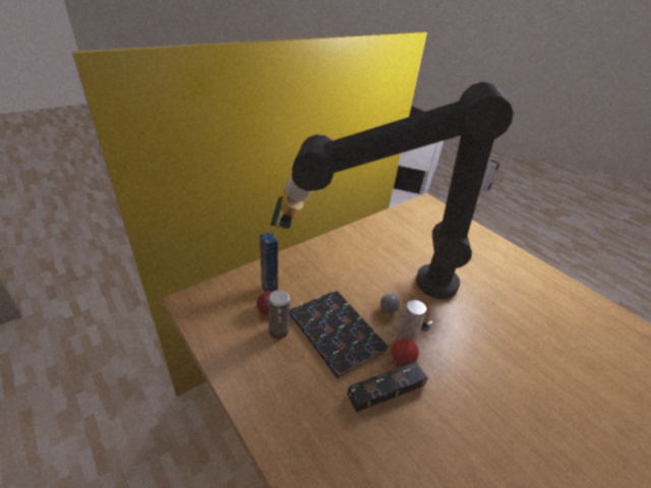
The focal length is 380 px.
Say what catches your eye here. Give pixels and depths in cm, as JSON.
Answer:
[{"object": "book", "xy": [338, 332], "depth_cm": 100.6}, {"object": "can", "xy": [411, 320], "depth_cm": 93.5}, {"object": "box", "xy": [386, 386], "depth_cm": 87.1}]

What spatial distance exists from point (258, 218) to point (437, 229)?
2.127 feet

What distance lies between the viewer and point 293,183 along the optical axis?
0.987 m

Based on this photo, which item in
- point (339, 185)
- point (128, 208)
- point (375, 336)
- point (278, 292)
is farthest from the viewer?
point (339, 185)

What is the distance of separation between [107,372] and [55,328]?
0.422 meters

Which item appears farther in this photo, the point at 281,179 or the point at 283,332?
the point at 281,179

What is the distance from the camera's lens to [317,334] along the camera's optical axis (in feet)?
3.267

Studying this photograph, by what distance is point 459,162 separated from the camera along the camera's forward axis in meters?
0.934

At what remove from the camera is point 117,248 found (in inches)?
94.89

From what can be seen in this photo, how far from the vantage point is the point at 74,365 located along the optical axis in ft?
5.753

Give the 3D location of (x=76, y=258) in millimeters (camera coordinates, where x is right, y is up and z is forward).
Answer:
(-1509, -90, 2308)

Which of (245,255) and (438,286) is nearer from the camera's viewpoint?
(438,286)

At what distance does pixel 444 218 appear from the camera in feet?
3.437

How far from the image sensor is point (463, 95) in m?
0.896

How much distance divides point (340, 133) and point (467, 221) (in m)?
0.635

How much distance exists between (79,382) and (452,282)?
1647mm

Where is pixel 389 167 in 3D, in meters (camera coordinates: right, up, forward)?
(0.289, 0.349, 1.730)

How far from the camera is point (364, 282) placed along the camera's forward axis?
3.907 feet
